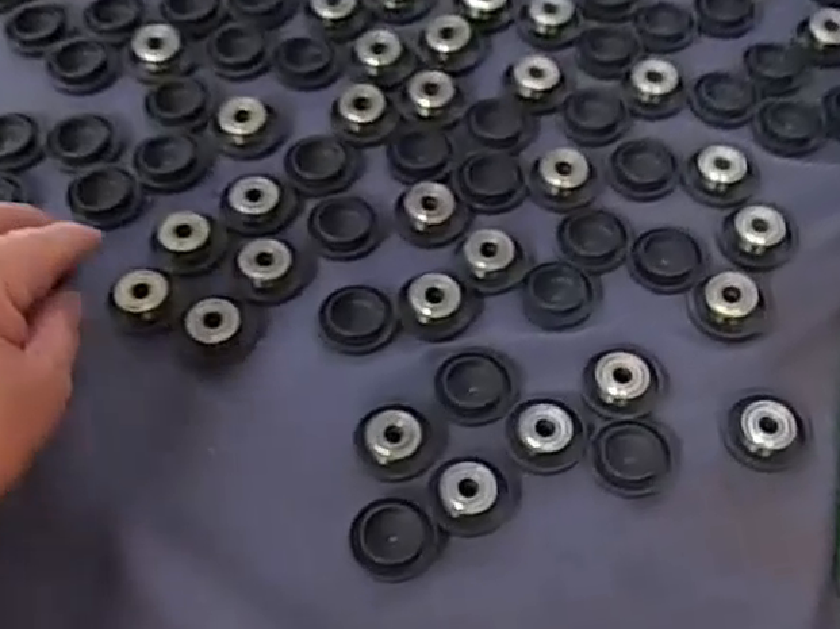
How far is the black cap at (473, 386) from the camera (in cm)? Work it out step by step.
Edges: (434, 386), (513, 386)
Physical size ≈ 3.3 cm
Apparent size = 513 - 434 = 79 px
Focal length ≈ 950 px
Distance from the camera = focal length * physical size / apparent size = 950 * 3.3 / 79 = 39.7 cm
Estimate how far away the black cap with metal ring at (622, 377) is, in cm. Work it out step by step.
Edges: (584, 380), (661, 380)
Physical size ≈ 3.2 cm
Apparent size = 661 - 584 = 77 px
Distance from the camera = focal length * physical size / apparent size = 950 * 3.2 / 77 = 39.5 cm
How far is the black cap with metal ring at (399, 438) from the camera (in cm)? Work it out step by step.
Edges: (354, 442), (433, 442)
Physical size ≈ 3.1 cm
Apparent size = 433 - 354 = 79 px
Distance from the camera = focal length * physical size / apparent size = 950 * 3.1 / 79 = 37.3 cm
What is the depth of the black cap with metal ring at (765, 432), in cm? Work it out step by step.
Edges: (726, 432), (805, 432)
Physical size ≈ 3.2 cm
Apparent size = 805 - 726 = 79 px
Distance from the camera = focal length * physical size / apparent size = 950 * 3.2 / 79 = 38.5 cm
